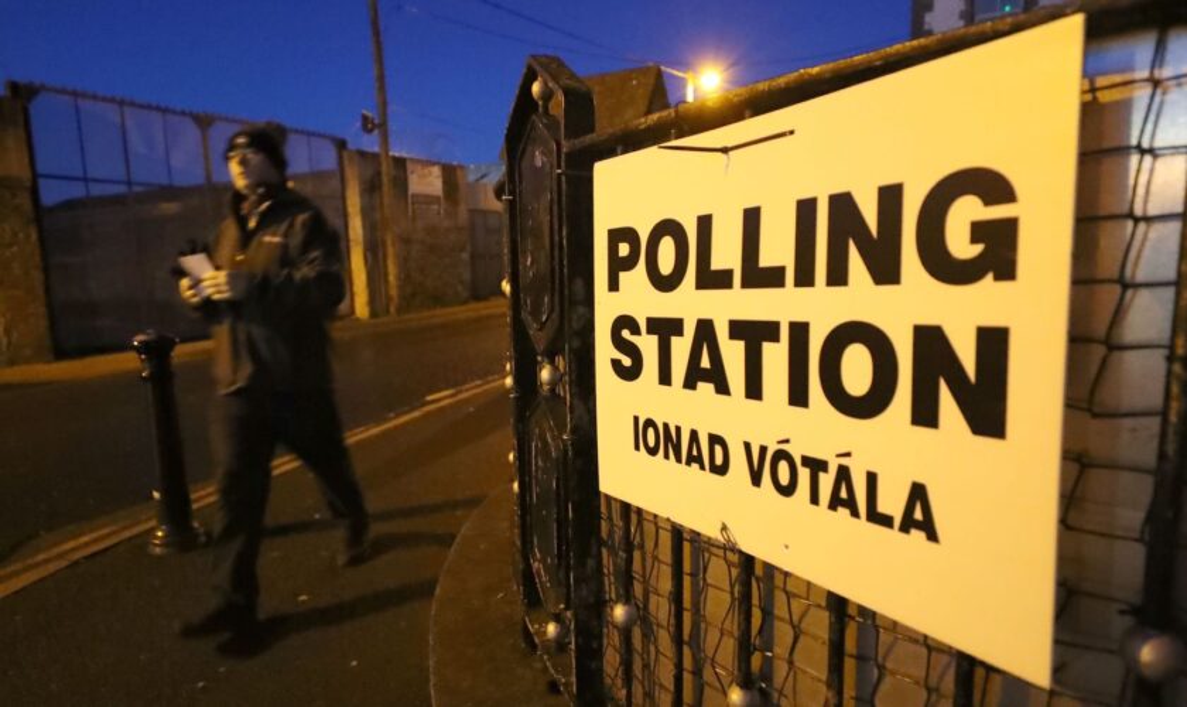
Planning a pinch grasp: is the dark winter jacket narrower than the 0.63 meters finger gap? -> Yes
Quick check: width of the black shoe at (219, 621) in m? -> 0.09 meters
Depth to the dark trousers, please. Answer in m. -> 2.82 meters
bigger one? the walking man vs the bollard -> The walking man
The dark trousers at (250, 474) to the black shoe at (219, 621), how far in m? -> 0.52 meters
